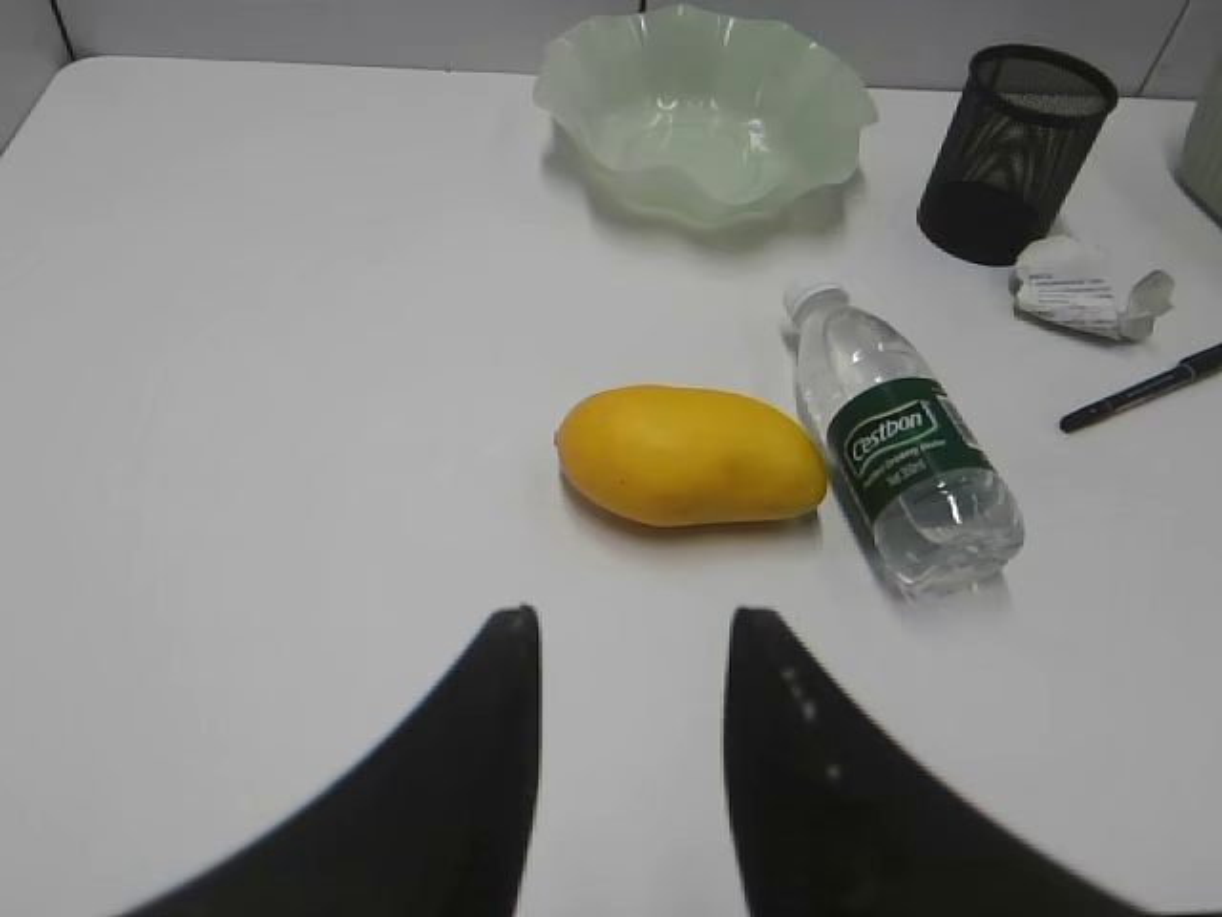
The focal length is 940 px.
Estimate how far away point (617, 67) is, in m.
0.64
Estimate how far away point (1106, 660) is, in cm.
40.3
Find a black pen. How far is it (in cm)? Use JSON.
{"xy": [1203, 363], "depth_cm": 51.8}
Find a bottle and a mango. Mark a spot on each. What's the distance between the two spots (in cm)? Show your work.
Bottle: at (940, 511), depth ≈ 39.3 cm
Mango: at (663, 457), depth ≈ 39.6 cm
Offset across the image ≈ 11.7 cm
Depth offset = 39.6 - 39.3 = 0.3 cm
Distance = √(offset across the image² + depth offset²) = √(11.7² + 0.3²) = 11.7 cm
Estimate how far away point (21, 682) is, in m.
0.36
